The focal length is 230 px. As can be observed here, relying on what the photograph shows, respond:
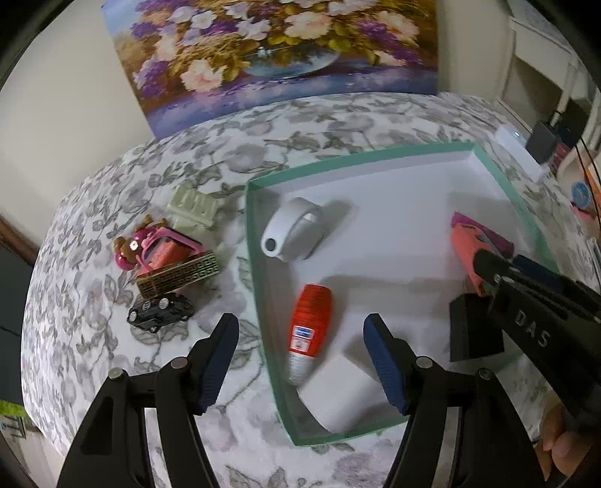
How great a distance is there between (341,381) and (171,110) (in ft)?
1.64

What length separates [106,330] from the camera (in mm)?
200

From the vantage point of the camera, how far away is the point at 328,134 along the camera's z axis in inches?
10.73

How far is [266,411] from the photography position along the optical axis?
150mm

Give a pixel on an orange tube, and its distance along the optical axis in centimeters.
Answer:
[309,322], 15.6 centimeters

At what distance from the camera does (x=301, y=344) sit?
151mm

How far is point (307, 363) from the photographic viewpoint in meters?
0.15

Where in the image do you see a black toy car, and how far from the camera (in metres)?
[162,309], 0.173 metres

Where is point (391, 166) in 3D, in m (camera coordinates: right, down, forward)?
(0.101, -0.102, 0.226)

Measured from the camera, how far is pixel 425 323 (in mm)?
159

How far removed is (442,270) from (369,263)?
0.224ft

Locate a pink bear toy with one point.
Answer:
[141,236]

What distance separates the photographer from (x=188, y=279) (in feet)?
0.62

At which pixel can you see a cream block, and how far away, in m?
(191, 207), 0.205 m

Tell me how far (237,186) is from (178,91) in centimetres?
27.4

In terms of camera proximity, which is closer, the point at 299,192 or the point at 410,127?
the point at 299,192

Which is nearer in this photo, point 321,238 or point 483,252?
point 483,252

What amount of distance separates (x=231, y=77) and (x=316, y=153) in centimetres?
23.9

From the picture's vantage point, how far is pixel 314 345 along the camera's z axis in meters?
0.15

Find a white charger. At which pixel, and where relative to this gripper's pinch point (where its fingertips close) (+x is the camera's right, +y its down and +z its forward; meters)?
(338, 390), offset (0.025, 0.049, -0.004)

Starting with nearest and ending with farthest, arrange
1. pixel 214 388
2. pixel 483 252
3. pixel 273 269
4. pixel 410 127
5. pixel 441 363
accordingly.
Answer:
pixel 214 388, pixel 483 252, pixel 441 363, pixel 273 269, pixel 410 127

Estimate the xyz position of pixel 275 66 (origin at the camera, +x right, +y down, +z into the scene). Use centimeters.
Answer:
(-4.1, -32.6, 29.0)

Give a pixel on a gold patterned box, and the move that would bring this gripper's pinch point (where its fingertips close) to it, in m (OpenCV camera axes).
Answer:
(178, 273), offset (-0.107, -0.021, 0.054)
